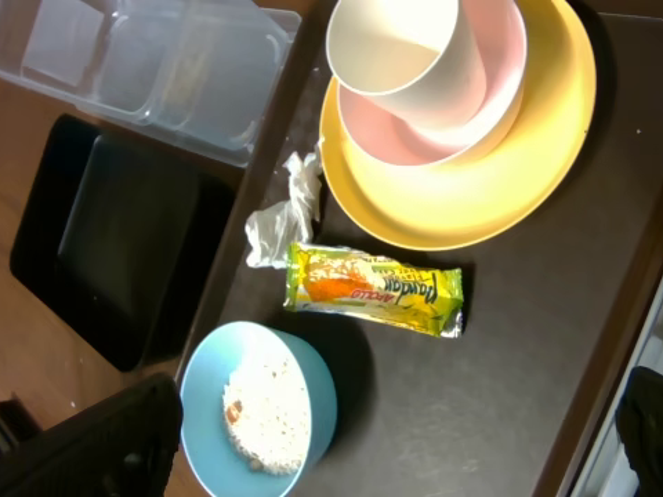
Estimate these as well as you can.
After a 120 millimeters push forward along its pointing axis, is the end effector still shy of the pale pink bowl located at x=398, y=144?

Yes

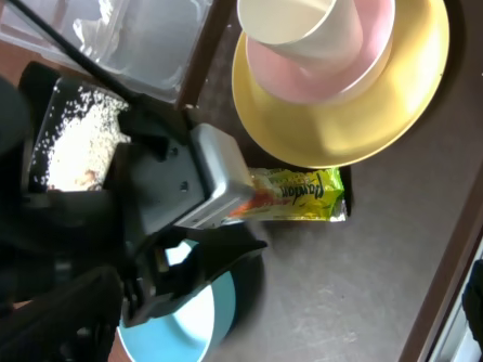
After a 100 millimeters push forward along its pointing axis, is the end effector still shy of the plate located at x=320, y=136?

Yes

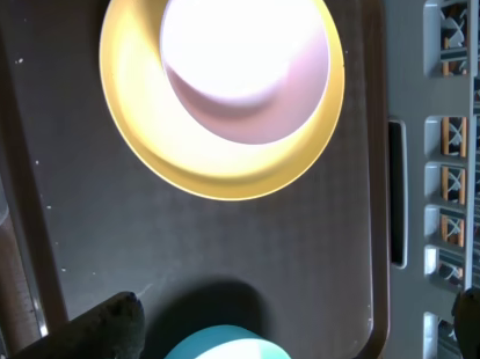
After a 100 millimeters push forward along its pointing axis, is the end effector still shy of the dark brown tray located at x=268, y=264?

Yes

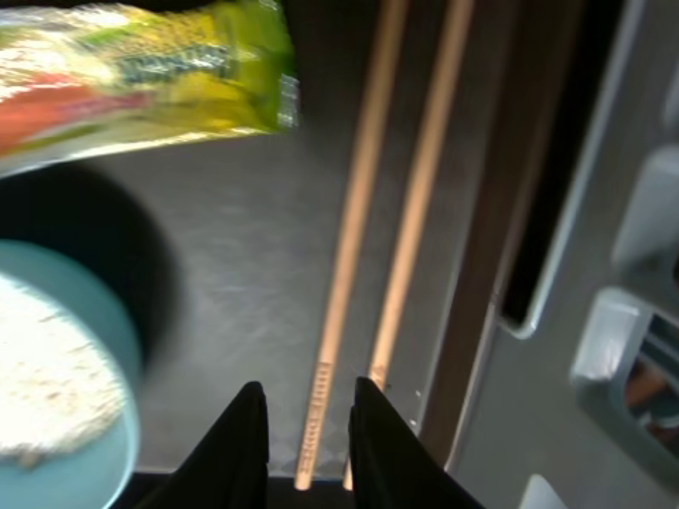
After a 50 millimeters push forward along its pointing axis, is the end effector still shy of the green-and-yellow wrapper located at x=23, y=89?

Yes

